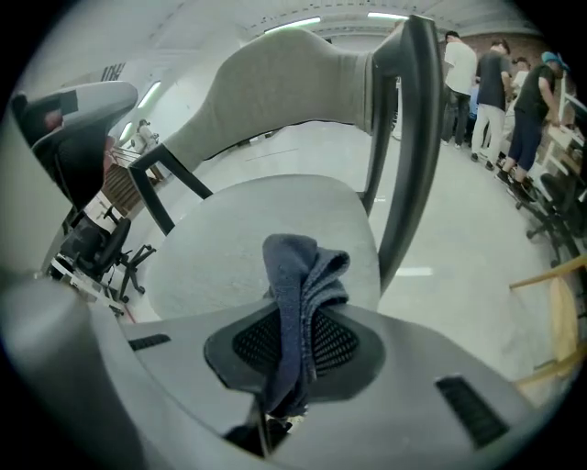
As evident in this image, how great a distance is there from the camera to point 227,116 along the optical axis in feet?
0.949

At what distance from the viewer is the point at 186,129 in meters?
0.257

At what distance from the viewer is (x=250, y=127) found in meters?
0.317

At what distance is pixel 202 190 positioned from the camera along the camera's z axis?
1.181 feet

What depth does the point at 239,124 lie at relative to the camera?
12.21 inches

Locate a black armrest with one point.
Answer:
(408,138)

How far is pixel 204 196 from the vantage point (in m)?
0.373

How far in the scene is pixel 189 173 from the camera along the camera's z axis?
31.3 cm

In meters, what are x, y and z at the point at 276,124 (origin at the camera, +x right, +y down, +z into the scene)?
(-0.055, -0.276, 0.303)

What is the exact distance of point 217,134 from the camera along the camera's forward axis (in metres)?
0.312

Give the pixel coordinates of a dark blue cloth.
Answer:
(299, 303)
